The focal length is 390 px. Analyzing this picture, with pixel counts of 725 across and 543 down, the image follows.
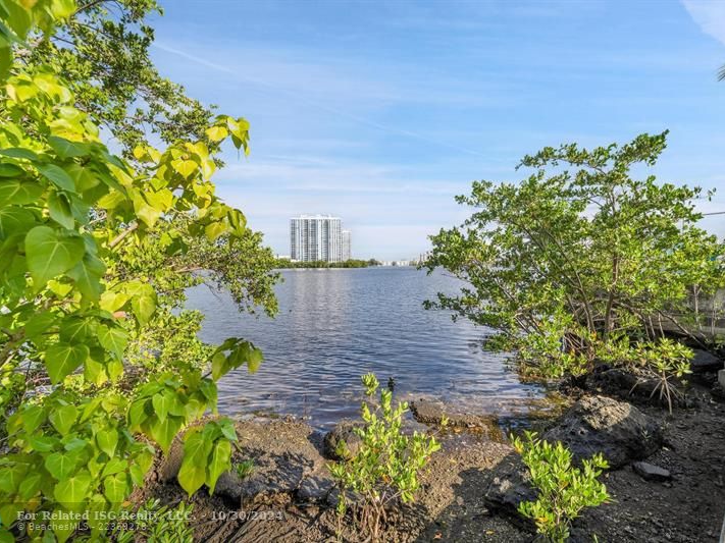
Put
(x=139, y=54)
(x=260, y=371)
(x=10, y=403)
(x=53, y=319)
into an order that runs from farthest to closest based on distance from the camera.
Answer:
(x=260, y=371)
(x=139, y=54)
(x=10, y=403)
(x=53, y=319)

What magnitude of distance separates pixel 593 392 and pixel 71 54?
14786mm

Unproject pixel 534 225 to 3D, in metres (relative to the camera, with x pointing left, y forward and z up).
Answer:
(-4.82, 10.88, 1.28)

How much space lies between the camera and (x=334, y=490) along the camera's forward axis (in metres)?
6.11

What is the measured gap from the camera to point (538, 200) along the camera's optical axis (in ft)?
33.8

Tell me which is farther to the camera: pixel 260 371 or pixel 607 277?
pixel 260 371

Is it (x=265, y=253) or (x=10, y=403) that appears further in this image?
(x=265, y=253)

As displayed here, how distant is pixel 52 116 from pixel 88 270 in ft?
5.43

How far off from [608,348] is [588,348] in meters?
1.17

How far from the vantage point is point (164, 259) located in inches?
307

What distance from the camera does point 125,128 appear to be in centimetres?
794

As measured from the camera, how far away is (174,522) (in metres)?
4.65

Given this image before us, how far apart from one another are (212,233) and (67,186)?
0.91m

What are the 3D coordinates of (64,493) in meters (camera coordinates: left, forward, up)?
(1.17, 1.56, -0.88)

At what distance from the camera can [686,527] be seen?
4941mm

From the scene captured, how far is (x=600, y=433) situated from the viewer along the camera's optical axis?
667 cm

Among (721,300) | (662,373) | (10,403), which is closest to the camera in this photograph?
(10,403)

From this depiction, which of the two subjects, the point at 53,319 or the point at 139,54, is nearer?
the point at 53,319

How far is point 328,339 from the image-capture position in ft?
82.3

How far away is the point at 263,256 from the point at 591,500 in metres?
8.06

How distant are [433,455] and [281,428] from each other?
3.90 m

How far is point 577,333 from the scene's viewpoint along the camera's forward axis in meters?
10.5

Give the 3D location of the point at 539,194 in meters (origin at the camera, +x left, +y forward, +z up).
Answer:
(-4.70, 10.30, 2.05)
